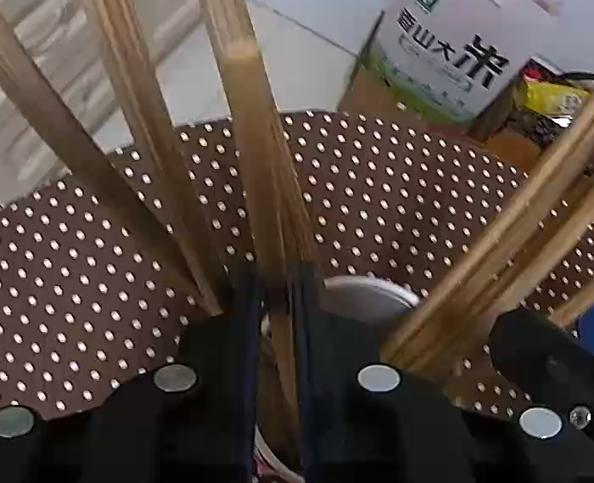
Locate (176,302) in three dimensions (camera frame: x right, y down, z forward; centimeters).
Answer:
(-6.3, 3.4, 27.5)

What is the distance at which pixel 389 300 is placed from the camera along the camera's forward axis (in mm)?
189

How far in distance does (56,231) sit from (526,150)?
0.854 metres

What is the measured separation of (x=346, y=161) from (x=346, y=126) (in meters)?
0.027

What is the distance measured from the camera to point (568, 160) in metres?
0.137

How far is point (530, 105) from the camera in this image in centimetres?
90.0

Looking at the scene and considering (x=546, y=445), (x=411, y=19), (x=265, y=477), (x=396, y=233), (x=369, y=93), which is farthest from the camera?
(x=369, y=93)

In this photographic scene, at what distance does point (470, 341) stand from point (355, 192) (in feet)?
0.537

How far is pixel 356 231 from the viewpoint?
0.310 meters

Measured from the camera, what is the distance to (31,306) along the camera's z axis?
0.843 feet

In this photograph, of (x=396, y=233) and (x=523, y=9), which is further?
(x=523, y=9)

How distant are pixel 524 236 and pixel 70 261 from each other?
227 mm

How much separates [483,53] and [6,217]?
795mm

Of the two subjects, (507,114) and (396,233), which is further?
(507,114)

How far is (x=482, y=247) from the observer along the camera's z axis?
161 mm

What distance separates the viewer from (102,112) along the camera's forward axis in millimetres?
960

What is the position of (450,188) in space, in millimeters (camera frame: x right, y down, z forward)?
(100, -32, 331)

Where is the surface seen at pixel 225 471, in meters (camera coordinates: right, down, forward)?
(-0.010, 0.034, 0.070)

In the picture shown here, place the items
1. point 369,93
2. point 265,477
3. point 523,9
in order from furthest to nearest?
point 369,93
point 523,9
point 265,477

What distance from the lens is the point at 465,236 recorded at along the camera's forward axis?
0.321 meters

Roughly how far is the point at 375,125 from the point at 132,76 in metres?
0.261

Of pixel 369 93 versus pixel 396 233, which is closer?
pixel 396 233

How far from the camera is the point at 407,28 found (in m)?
0.859
